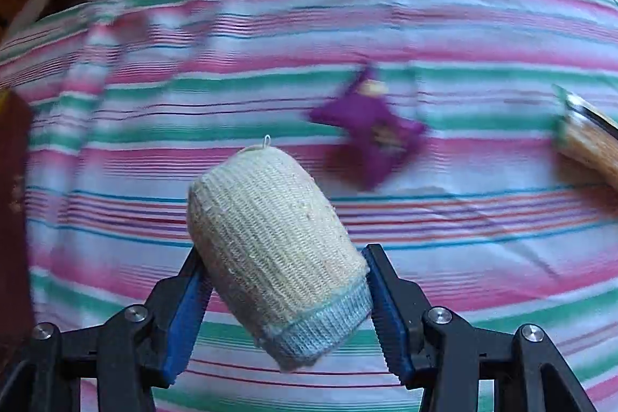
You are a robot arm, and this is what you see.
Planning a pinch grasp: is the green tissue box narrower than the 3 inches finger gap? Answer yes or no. green tissue box not visible
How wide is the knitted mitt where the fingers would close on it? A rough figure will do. 2 inches
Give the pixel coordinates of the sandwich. not found
